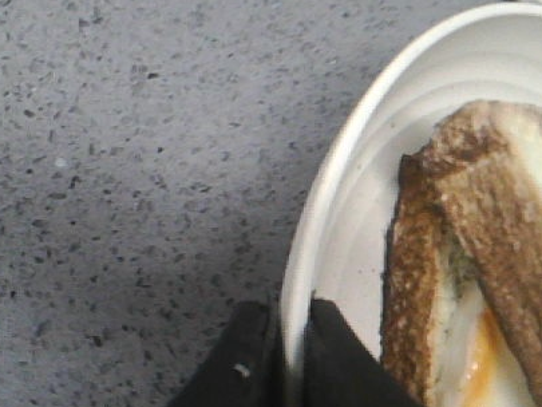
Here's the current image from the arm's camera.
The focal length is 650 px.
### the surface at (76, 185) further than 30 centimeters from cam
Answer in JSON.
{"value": false}

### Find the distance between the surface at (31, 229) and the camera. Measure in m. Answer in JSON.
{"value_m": 0.16}

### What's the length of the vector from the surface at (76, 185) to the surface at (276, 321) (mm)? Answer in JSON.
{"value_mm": 76}

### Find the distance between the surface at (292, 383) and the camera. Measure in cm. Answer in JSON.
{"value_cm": 11}

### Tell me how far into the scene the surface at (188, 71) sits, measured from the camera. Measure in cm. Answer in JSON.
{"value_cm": 19}

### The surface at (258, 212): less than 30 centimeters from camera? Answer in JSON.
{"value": true}

